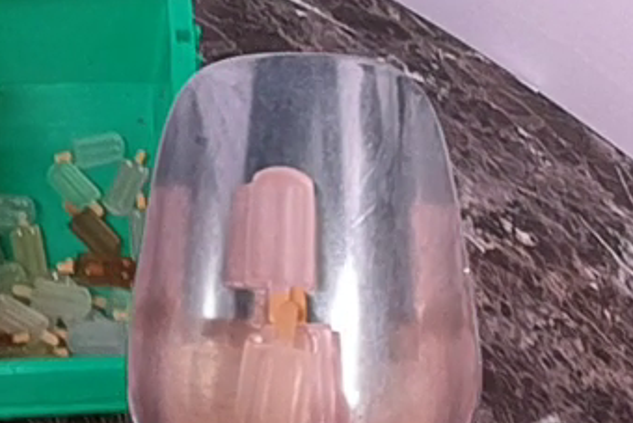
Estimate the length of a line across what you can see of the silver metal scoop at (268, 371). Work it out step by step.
Actual size ~ 6.0 cm
Edge pixels: (131, 371), (479, 371)
Size in the image = 479 - 131 = 348 px
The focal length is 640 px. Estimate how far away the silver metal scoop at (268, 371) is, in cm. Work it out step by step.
Distance = focal length * actual size / size in the image = 640 * 6.0 / 348 = 11.0 cm
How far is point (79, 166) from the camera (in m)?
0.298
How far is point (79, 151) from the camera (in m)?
0.300
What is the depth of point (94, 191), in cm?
29.5
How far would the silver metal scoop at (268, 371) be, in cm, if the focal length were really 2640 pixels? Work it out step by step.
Distance = focal length * actual size / size in the image = 2640 * 6.0 / 348 = 45.5 cm
